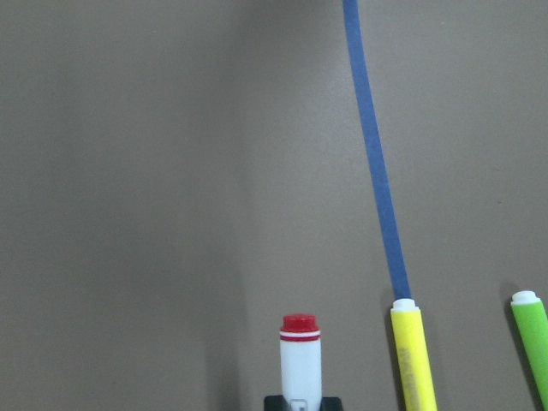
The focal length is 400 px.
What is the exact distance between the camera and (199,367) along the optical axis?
8.21 inches

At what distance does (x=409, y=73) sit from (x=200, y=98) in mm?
135

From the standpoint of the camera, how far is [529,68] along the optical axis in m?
0.270

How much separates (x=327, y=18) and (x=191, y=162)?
0.132 meters

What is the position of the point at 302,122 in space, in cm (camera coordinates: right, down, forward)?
(1.8, -5.2, 24.4)

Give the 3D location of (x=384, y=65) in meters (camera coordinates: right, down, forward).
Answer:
(0.071, -0.092, 0.257)

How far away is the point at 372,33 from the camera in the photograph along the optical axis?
262mm

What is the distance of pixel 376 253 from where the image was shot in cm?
23.0

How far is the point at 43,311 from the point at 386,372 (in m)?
0.186

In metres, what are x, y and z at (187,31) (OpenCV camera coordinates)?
(-0.055, -0.111, 0.250)

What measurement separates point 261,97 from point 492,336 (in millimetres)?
194

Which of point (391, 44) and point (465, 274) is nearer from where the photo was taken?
point (465, 274)

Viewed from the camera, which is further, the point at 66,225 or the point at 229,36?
the point at 229,36

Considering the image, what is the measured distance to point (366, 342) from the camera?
0.718ft

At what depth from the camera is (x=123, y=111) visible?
23.5 centimetres

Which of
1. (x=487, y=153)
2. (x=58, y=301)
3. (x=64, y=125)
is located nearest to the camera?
(x=58, y=301)

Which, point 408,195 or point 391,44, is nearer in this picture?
point 408,195

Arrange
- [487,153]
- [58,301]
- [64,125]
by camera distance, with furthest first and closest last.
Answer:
[487,153] → [64,125] → [58,301]

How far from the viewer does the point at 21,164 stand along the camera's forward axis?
223 millimetres

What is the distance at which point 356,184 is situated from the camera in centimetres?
23.8

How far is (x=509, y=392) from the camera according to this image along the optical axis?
218 millimetres

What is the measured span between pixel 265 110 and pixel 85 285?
0.466 feet
